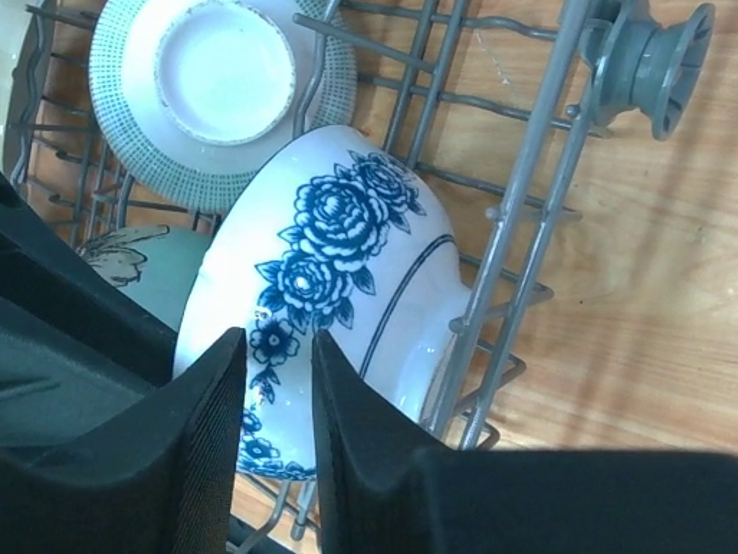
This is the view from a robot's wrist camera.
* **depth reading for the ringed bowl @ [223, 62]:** 202 mm.
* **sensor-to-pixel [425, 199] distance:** 178 mm.
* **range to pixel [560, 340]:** 237 mm.
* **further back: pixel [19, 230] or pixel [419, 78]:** Pixel [419, 78].
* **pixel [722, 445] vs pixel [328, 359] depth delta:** 95 mm.
